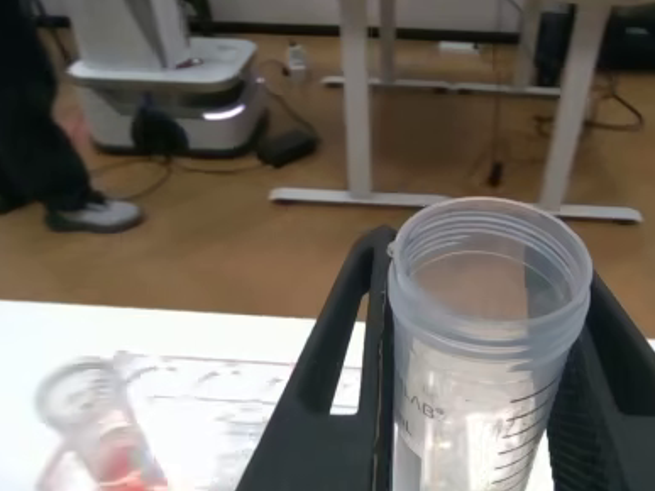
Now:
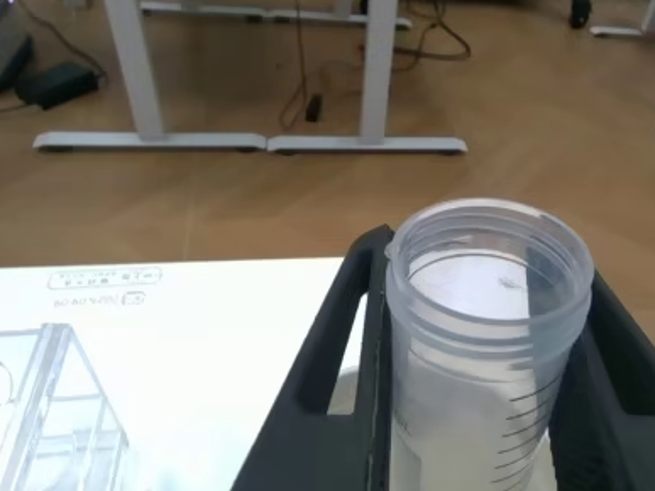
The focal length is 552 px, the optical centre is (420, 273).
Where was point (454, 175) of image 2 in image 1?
[629, 244]
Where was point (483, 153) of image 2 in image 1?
out of view
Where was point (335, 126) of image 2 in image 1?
[516, 191]
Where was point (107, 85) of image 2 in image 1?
[323, 149]
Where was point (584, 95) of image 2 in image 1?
out of view
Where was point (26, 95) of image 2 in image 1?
[264, 156]
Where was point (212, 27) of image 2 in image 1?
[406, 99]
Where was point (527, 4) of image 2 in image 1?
out of view
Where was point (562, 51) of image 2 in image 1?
out of view
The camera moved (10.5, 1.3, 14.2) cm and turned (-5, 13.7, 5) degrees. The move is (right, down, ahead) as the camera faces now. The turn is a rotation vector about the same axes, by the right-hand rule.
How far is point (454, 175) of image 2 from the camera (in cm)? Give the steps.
Match in image 1: (629, 244)
Lens distortion: small
Without the rotation = (629, 244) rotated by (5, -13.7, -5) degrees = (484, 187)
Parallax in x = 484 - 454 = 30 px
Pixels from centre = 484 - 420 = 64 px
Depth = (focal length * move right - pixels from centre * move ahead) / parallax = (552 * 10.5 - 64 * 14.2) / 30 = (5796 - 908.8) / 30 = 4887.2 / 30 = 162.9 cm
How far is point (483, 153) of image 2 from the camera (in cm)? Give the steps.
Match in image 1: out of view, so can't triangulate
Estimated depth ≈ 171.6 cm
